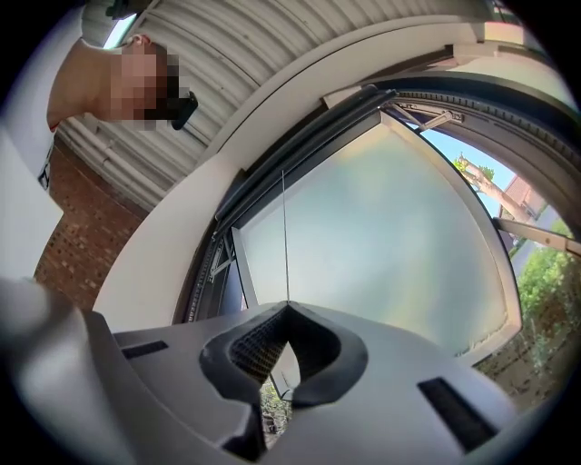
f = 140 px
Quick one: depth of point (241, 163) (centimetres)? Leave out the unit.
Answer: 110.8
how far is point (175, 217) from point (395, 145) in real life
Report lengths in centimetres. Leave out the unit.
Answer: 86.9
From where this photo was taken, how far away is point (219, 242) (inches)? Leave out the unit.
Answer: 21.1
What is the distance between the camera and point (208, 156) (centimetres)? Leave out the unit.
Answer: 109.0
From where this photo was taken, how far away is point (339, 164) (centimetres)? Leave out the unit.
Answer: 43.0
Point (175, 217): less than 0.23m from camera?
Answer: No.
